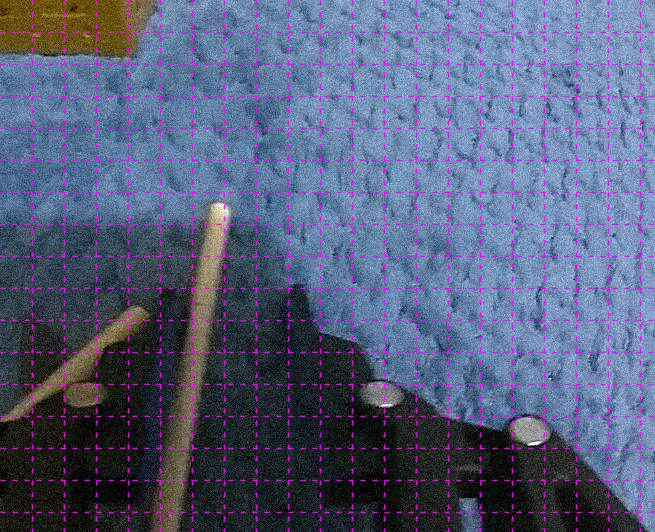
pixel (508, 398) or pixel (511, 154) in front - pixel (508, 398)
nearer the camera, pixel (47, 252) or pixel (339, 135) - pixel (47, 252)
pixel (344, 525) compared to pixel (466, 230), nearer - pixel (344, 525)
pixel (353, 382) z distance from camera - 89mm
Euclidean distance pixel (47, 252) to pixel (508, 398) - 135mm
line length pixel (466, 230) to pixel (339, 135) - 51mm
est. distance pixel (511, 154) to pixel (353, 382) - 113mm
